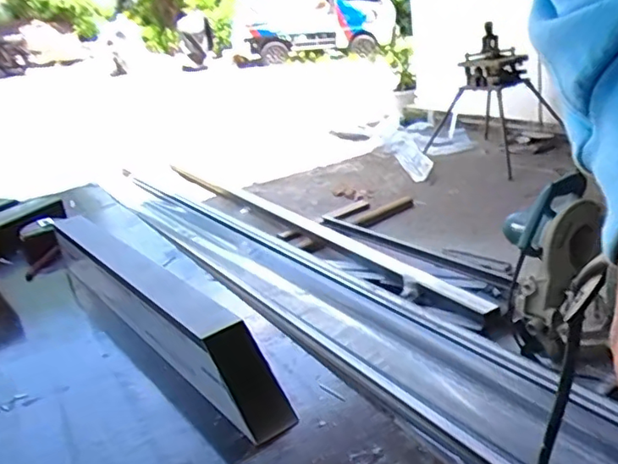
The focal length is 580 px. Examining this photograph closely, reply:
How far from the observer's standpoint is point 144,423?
54.8 cm

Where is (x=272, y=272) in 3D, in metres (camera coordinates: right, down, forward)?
(-0.155, 0.169, 2.439)

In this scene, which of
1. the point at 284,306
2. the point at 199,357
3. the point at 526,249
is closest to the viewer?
the point at 199,357

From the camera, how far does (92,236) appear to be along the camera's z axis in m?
0.858

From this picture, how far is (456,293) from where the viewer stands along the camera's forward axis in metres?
2.099

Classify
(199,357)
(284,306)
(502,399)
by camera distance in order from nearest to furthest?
(199,357)
(502,399)
(284,306)

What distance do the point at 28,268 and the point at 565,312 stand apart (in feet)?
4.812

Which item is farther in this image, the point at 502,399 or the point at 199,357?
the point at 502,399

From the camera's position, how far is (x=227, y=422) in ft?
1.746

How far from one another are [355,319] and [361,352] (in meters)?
0.202

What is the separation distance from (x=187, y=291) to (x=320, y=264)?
77.69 inches

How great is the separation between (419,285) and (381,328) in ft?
1.171

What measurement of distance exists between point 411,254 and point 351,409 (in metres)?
2.142

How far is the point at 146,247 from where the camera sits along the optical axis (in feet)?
3.334

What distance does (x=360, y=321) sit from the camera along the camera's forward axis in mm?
1959

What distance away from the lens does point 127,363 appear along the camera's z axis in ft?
2.124

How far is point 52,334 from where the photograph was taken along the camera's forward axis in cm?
75.5

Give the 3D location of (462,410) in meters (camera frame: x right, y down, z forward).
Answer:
(0.395, 0.458, 1.494)

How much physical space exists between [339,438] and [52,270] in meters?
0.666

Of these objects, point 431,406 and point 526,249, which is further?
point 526,249

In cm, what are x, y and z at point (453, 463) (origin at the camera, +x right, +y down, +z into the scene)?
(34.3, 55.0, 138.0)

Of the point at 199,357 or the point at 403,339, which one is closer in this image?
the point at 199,357

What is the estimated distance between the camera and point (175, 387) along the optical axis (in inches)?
23.50
